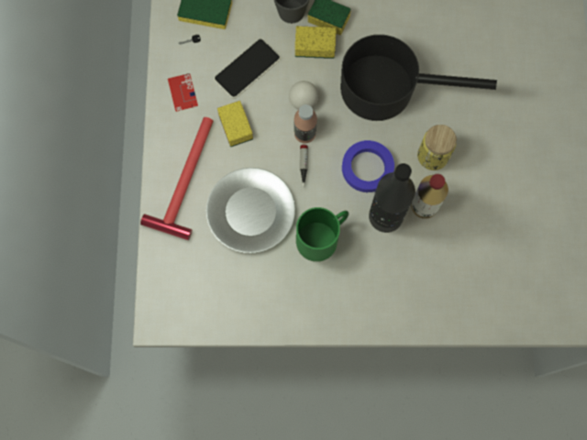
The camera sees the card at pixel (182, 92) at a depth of 6 feet.
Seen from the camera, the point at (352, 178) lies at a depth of 6 feet.
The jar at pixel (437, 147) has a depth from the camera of 6 feet.
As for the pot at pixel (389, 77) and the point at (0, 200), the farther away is the pot at pixel (389, 77).
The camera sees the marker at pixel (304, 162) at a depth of 6 feet.
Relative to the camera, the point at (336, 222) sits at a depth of 6 feet.
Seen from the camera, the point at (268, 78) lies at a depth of 6 feet.
